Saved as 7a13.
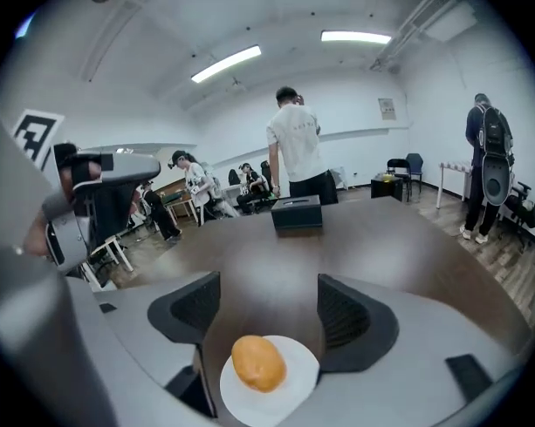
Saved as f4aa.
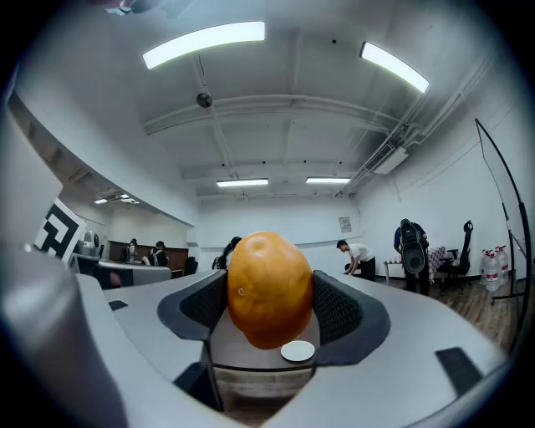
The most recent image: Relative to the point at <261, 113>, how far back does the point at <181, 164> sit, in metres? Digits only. 1.30
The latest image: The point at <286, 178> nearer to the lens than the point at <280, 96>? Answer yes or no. no
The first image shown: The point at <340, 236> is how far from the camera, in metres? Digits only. 0.44
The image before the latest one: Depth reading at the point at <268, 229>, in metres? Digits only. 0.64
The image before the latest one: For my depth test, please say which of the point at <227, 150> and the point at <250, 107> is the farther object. point at <227, 150>
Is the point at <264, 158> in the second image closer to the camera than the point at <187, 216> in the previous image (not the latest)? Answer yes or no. yes
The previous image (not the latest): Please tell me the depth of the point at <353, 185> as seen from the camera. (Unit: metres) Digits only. 3.41
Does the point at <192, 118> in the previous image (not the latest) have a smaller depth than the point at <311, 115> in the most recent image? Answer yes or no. no
